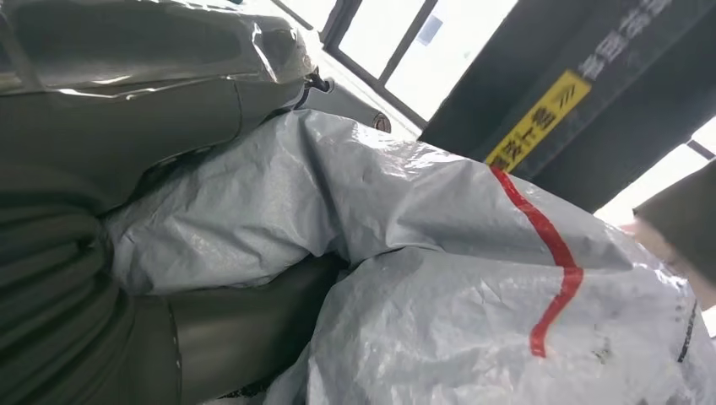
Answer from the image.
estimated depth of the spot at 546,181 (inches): 10.1
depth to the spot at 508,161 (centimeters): 26.3
